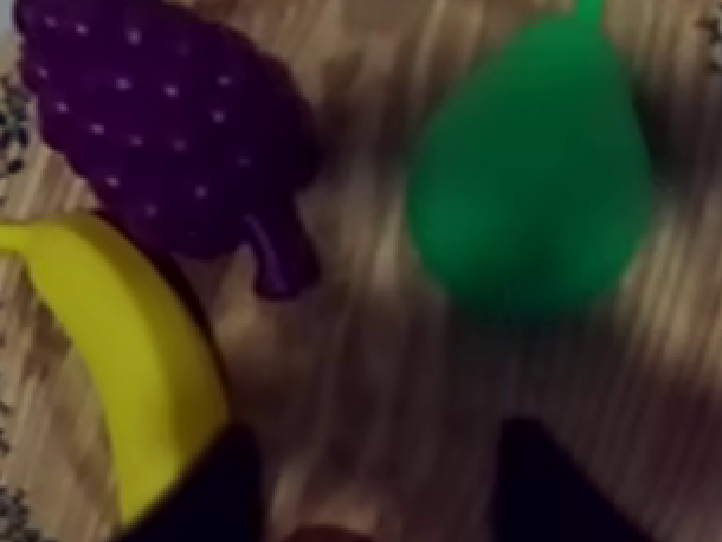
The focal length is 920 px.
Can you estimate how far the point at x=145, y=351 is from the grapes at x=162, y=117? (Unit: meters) About 0.065 m
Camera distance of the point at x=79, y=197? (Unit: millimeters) About 292 mm
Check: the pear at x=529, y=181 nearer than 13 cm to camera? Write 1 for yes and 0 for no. 0
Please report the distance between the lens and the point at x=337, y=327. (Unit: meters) About 0.273 m
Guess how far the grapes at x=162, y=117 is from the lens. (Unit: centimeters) About 23.8 cm
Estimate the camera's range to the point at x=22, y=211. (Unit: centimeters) About 29.8 cm
